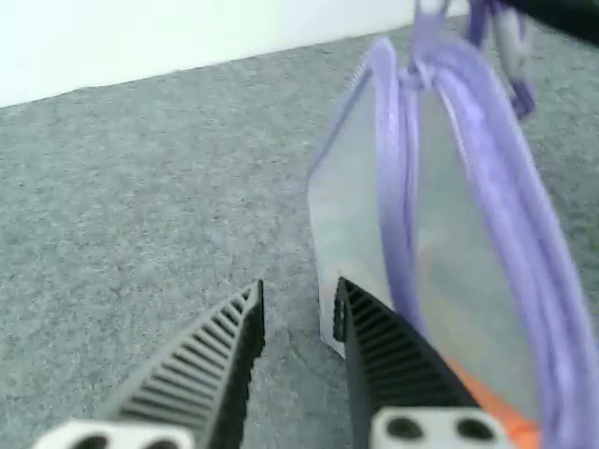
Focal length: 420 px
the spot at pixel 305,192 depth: 0.351 m.
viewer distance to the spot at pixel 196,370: 0.089 m.
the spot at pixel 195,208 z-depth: 0.342 m.
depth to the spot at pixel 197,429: 0.074 m.
